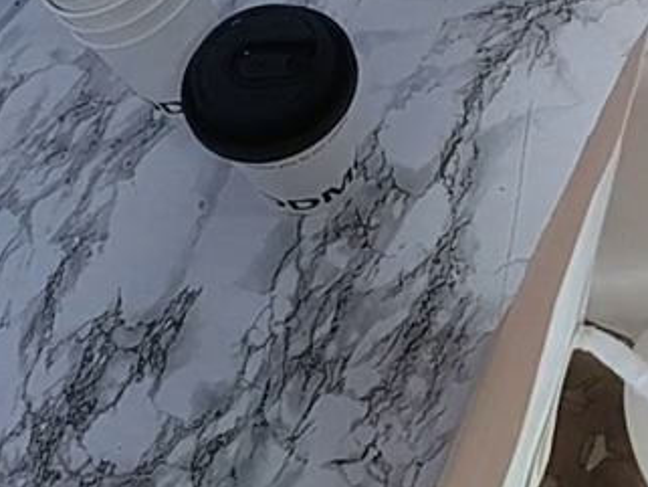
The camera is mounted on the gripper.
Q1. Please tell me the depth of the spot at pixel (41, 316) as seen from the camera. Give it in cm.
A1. Approximately 43.9 centimetres

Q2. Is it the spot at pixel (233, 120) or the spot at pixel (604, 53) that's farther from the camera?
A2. The spot at pixel (604, 53)

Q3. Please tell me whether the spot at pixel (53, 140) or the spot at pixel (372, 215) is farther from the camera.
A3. The spot at pixel (53, 140)

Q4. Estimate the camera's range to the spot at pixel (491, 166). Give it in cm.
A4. Approximately 41.1 centimetres

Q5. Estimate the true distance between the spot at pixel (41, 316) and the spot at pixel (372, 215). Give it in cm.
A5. Approximately 23.4 centimetres

